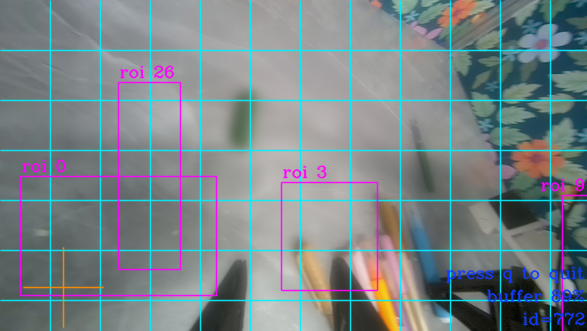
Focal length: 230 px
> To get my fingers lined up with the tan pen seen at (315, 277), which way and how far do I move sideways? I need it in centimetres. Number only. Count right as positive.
+2.3
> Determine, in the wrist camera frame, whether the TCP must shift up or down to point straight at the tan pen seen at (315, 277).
down
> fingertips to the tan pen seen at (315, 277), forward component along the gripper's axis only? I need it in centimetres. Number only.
6.8
